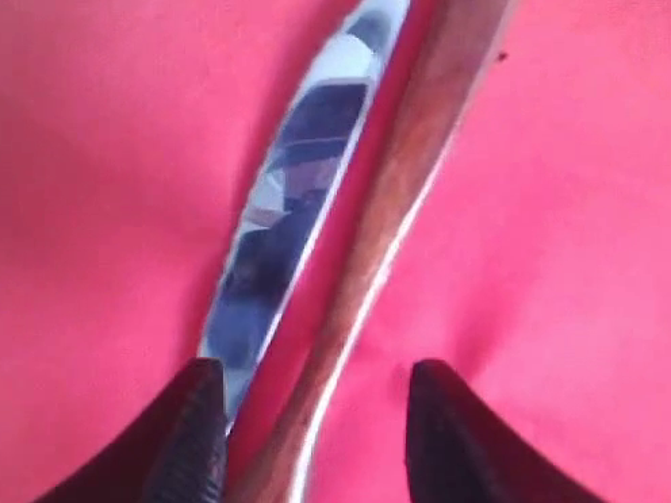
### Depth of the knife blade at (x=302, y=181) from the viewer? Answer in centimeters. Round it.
~14 cm

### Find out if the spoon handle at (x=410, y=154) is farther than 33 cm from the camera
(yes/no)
no

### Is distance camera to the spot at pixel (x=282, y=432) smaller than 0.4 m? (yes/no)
yes

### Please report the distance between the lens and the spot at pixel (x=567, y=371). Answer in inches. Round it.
~6 in

